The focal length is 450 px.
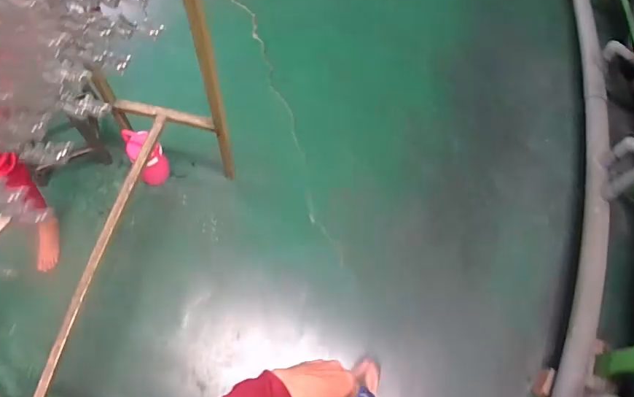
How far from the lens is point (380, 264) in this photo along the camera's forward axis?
152.1cm

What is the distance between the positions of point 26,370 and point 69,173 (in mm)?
762

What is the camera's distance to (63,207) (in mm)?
1428

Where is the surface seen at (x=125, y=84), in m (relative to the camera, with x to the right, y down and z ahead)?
(-0.746, -0.487, 1.660)

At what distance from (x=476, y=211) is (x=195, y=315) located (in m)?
1.078

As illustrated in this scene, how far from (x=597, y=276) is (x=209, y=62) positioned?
1.406 m

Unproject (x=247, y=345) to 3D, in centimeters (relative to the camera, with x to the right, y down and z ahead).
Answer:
(-20.8, 45.7, 133.6)

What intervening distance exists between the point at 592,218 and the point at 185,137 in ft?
4.974

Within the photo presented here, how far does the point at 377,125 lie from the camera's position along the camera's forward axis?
178.3 cm

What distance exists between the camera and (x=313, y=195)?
1.588 meters

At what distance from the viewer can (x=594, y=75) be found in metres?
1.734

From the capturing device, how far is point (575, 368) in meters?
1.226

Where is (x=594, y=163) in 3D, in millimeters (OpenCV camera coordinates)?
(1094, -179, 1497)

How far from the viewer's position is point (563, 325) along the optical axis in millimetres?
1449

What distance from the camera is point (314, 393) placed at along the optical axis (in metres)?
0.427

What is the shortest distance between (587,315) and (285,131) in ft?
4.188

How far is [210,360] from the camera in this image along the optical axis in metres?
1.305
